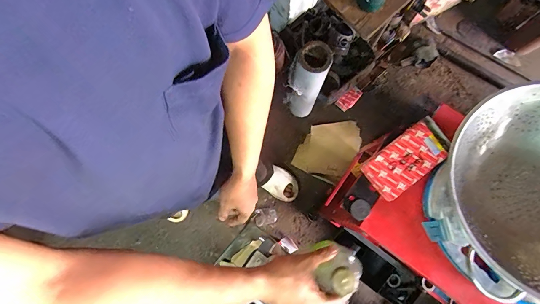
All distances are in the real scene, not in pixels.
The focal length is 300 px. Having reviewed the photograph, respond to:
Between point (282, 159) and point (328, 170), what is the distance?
8.69 inches

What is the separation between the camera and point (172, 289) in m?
0.335

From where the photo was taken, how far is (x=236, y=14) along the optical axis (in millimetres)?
309

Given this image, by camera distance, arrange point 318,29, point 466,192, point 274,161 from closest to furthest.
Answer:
1. point 466,192
2. point 318,29
3. point 274,161

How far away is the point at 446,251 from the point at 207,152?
497mm

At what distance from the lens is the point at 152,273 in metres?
0.336

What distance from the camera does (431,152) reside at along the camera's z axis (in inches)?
24.38

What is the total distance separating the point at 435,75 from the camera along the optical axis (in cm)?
149.2

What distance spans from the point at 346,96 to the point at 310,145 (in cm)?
29.3

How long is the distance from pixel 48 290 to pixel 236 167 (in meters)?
0.299

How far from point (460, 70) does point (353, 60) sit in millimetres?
585

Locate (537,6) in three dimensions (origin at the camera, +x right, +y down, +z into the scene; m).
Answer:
(1.207, -0.657, 1.345)

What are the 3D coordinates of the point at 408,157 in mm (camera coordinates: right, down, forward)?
(285, 11, 616)

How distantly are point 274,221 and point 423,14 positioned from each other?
3.632 feet

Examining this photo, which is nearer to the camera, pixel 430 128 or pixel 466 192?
pixel 466 192

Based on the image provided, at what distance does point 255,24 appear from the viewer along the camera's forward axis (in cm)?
34.0

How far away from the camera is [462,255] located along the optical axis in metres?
0.568

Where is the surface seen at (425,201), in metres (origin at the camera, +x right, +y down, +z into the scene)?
(0.310, 0.099, 0.600)

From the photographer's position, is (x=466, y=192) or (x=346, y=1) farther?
(x=346, y=1)

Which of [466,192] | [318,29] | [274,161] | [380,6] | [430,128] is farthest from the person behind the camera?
[274,161]

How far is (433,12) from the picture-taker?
4.315ft

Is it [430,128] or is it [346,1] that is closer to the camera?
[430,128]

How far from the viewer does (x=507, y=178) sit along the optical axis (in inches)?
22.74
